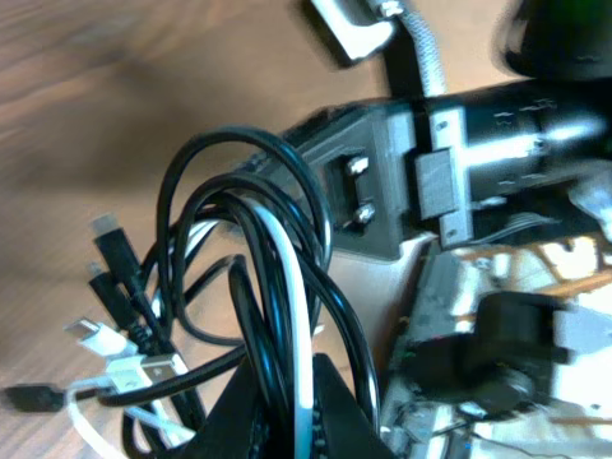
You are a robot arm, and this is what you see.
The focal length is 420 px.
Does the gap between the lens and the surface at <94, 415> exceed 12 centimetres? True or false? True
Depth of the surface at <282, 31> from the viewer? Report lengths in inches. About 22.3 inches
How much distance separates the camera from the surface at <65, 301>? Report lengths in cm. About 28.2 centimetres
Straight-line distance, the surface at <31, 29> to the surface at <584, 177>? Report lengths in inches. About 16.4 inches
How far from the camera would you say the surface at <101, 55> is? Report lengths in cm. About 37.3 centimetres
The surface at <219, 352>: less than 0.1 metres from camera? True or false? False
